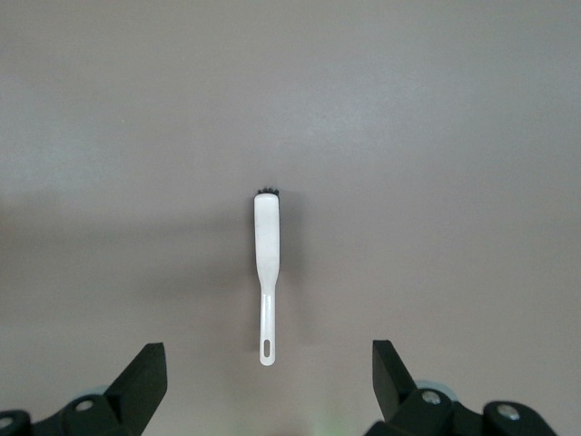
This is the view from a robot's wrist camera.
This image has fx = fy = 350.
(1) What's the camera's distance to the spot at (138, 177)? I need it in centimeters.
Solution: 59.6
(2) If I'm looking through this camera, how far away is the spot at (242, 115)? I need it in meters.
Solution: 0.576
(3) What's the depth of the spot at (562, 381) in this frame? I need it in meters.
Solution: 0.652
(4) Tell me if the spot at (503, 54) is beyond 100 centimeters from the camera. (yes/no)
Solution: no
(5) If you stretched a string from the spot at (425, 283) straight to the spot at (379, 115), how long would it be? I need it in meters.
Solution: 0.303
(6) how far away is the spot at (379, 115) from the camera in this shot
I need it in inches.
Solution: 22.6
